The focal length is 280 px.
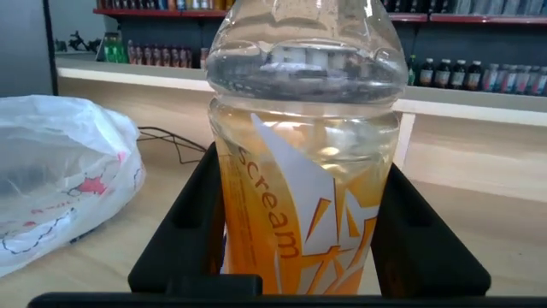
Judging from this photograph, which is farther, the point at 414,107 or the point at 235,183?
the point at 414,107

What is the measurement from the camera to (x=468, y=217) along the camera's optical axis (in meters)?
0.444

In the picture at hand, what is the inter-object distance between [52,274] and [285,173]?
0.393m

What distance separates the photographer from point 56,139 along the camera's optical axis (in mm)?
489

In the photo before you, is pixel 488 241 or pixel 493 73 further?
pixel 493 73

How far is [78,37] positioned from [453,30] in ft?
12.283

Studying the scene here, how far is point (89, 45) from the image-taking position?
318.1cm

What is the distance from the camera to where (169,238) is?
0.243ft

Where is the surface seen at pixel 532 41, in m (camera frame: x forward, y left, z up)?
(1.499, -1.423, 0.613)

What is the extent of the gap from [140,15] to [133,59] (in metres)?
0.308

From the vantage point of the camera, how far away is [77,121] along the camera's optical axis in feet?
1.610

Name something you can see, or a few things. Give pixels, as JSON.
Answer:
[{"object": "bottle", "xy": [303, 171]}]

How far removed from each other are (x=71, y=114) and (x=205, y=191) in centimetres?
52.4

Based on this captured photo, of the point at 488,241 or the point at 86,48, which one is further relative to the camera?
the point at 86,48

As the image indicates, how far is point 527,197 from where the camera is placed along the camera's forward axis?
0.492 metres

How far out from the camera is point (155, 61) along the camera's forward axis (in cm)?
192.8

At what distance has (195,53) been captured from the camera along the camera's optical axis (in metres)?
2.095

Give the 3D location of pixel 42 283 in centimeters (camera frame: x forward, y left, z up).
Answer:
(31.8, 26.5, -15.0)
